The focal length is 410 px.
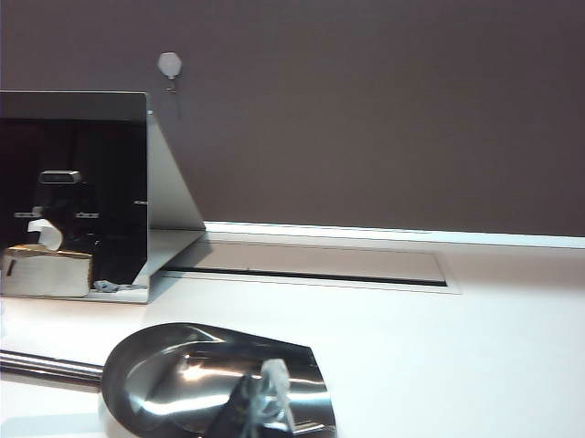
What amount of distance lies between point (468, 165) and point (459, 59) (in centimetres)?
14.3

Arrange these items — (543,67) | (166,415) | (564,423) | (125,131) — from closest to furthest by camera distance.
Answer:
(166,415)
(564,423)
(125,131)
(543,67)

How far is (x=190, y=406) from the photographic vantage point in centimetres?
29.9

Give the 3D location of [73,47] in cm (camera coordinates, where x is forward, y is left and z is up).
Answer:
(56.6, 30.4, 23.1)

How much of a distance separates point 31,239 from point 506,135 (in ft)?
2.000

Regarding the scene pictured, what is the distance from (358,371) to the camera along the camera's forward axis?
1.213ft

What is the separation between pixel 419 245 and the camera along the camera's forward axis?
63.3cm

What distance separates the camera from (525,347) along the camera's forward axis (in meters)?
0.407

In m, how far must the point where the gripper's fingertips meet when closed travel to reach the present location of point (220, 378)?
0.250

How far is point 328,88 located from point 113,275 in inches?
14.00

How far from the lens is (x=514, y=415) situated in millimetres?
325

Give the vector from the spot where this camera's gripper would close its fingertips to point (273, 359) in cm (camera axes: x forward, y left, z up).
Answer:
(24.5, 1.1, -7.9)

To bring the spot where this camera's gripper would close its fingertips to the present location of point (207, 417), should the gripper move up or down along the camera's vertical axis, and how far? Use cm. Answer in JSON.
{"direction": "down", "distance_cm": 10.1}

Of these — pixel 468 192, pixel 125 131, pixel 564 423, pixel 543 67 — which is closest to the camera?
pixel 564 423

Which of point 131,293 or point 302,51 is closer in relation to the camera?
point 131,293

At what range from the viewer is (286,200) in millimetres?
631

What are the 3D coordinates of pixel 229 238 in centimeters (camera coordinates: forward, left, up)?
(64.5, 10.5, -3.3)

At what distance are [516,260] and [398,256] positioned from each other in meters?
0.165

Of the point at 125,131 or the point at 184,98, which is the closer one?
the point at 125,131

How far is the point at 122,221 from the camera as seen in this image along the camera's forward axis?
465 mm

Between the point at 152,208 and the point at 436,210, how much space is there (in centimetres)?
41.7

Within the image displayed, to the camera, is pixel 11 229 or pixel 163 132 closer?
pixel 11 229

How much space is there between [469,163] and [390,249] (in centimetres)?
16.3

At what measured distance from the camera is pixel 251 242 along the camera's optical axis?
2.071 ft

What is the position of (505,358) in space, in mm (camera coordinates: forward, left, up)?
(390, -194, -131)

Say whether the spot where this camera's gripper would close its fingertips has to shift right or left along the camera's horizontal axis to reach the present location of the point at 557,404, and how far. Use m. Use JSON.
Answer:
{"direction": "right", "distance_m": 0.218}

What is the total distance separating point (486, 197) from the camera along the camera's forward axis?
1.976ft
